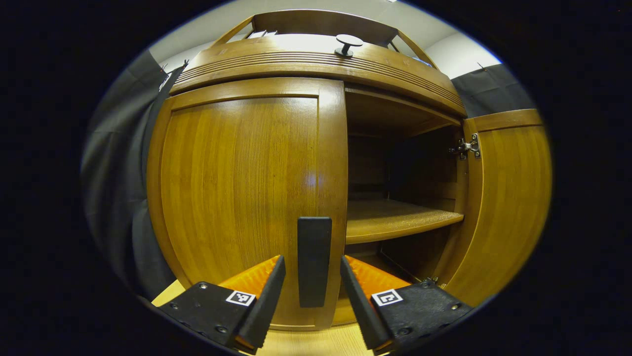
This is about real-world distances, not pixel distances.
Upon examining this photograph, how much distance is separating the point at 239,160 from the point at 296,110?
8.7cm

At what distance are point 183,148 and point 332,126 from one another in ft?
0.60

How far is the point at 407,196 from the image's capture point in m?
0.41

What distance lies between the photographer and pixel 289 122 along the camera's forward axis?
159 mm

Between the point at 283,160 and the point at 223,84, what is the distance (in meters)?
0.14

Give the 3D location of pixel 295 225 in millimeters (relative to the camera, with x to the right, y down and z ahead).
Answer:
(-22, 55, 164)

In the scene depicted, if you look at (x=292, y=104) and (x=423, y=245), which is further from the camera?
(x=423, y=245)

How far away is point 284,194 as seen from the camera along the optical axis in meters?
0.16

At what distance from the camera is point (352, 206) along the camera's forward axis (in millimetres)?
384

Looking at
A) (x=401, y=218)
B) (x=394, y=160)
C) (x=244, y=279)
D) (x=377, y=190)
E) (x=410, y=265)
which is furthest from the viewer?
(x=377, y=190)

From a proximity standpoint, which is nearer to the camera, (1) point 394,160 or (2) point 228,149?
(2) point 228,149

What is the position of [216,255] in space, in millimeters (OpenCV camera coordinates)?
(-125, 109, 150)

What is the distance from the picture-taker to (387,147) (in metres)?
0.51

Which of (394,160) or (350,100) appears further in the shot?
(394,160)

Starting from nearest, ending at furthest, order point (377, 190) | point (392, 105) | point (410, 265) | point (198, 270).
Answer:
point (198, 270)
point (392, 105)
point (410, 265)
point (377, 190)

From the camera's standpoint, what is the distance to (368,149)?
0.51 meters

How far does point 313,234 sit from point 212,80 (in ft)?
0.81

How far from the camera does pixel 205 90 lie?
13.6 cm

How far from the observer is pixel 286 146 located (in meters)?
0.16

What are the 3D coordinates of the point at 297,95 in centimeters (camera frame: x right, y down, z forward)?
(-1.9, -11.1, 15.6)

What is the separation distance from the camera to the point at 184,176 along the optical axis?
0.14 metres

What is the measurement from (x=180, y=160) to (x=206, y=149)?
4.4 centimetres

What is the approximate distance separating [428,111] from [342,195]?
21.9 cm
